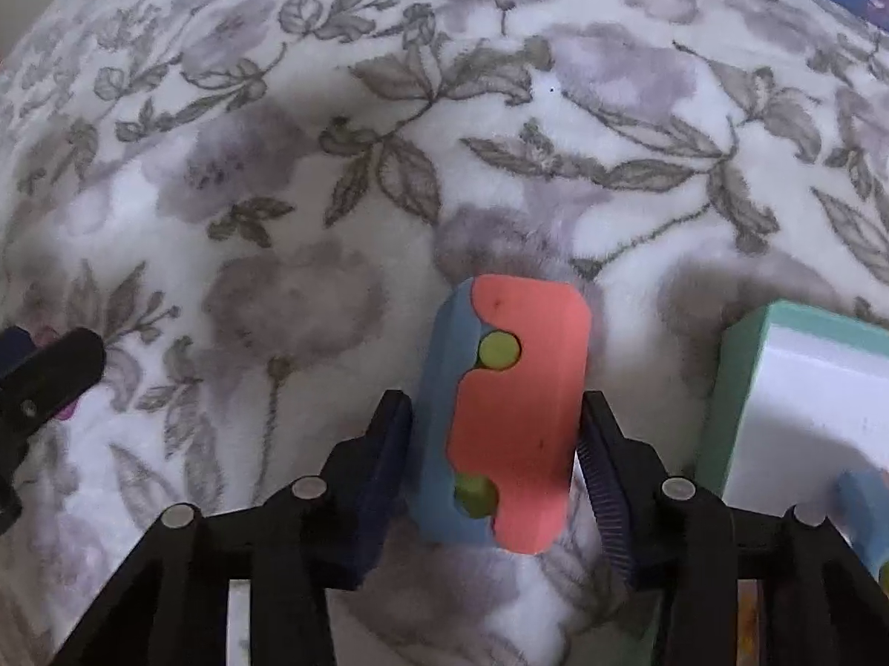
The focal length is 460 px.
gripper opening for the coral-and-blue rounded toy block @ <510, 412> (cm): 4.2
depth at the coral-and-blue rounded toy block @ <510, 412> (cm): 10.5
